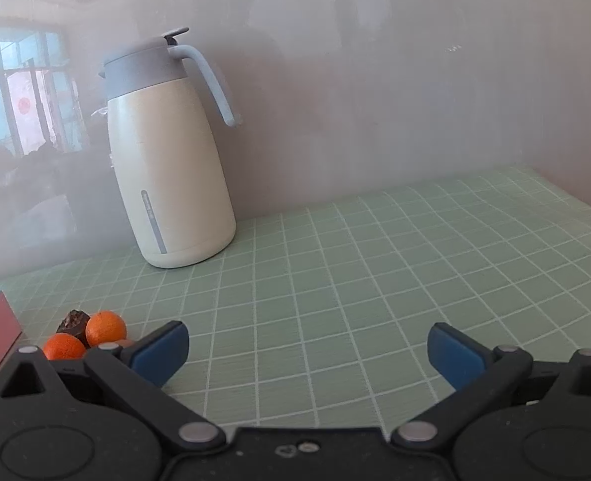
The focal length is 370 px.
What distance is the oranges seen at [105, 328] from the camera at? Answer in a sentence.
Answer:
Judging by eye, the oranges seen at [105, 328] are 0.278 metres from the camera.
Depth of the surface at [546, 77] minus depth of the surface at [202, 189]? Answer in a sentence.
Answer:
Subtracting the depth of the surface at [202, 189] from that of the surface at [546, 77] gives 0.066 metres.
camera to the surface at [128, 248] distance pls
Answer in a sentence.
Answer:
The surface at [128, 248] lies at roughly 0.505 metres from the camera.
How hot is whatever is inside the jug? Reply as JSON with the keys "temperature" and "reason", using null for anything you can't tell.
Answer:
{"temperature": null, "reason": "The photo doesn't show what is inside the jug or how hot it is."}
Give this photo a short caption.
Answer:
Jug and fruit on a green table
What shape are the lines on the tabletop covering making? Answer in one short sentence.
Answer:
They form a grid of four-sided boxes.
